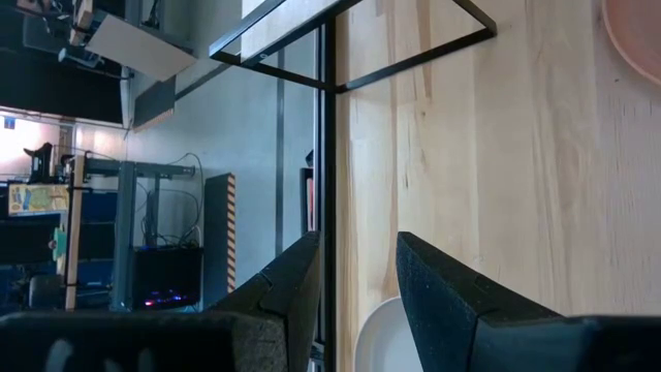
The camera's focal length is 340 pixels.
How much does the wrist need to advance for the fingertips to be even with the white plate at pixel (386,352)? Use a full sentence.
The white plate at pixel (386,352) lies ahead of the gripper tips, along the gripper axis, by 18.7 centimeters.

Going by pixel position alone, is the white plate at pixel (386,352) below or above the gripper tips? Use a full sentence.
In the frame, the white plate at pixel (386,352) is below the gripper tips.

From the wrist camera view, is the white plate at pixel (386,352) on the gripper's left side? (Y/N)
N.

